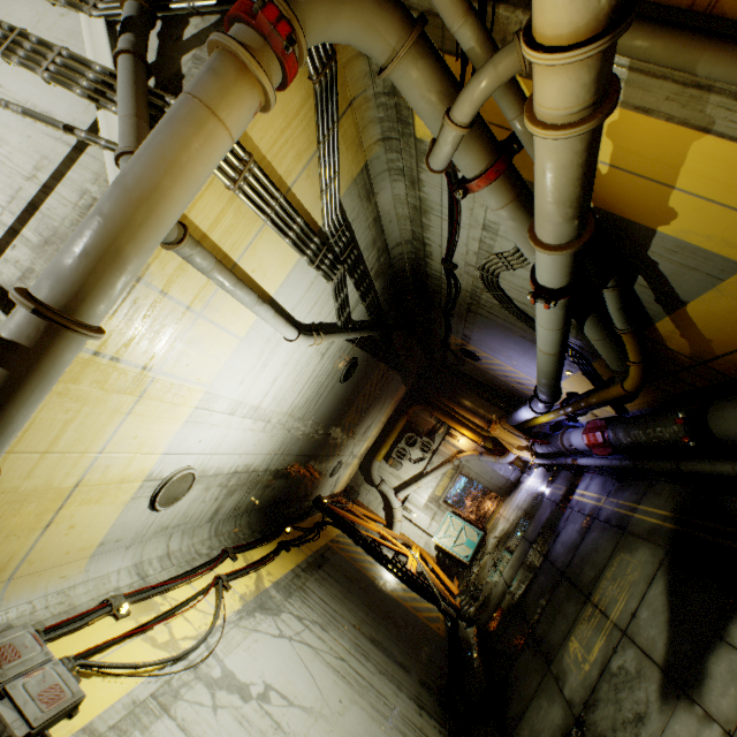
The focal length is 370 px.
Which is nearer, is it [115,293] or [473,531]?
[115,293]

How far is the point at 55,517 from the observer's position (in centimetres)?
444

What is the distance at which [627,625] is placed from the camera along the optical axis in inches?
229

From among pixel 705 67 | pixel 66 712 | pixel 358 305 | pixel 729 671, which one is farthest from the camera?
pixel 358 305

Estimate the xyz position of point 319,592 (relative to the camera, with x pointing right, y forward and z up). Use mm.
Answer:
(-1197, 9016, -5480)

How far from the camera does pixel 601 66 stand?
240 centimetres

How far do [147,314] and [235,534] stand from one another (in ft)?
22.6

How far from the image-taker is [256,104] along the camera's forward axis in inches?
126

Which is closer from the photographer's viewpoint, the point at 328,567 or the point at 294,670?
the point at 294,670

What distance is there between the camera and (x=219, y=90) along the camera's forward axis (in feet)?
9.70

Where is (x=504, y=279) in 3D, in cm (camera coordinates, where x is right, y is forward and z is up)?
(281, 759, 184)

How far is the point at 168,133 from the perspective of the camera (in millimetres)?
2889

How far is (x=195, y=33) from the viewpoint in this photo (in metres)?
3.97

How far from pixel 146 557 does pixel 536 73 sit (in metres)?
8.29

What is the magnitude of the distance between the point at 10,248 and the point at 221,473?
4.99 metres

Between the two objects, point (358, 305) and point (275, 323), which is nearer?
point (275, 323)

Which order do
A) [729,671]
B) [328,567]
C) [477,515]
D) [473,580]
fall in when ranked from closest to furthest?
[729,671] → [328,567] → [473,580] → [477,515]

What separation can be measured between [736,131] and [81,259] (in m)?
5.53

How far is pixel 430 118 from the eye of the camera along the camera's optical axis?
4.04 metres

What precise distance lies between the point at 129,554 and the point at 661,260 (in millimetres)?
9094

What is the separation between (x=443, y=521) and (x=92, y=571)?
52.2 ft

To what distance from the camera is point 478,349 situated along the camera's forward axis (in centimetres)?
1263

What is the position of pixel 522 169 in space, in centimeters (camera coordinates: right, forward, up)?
(204, 489, 264)
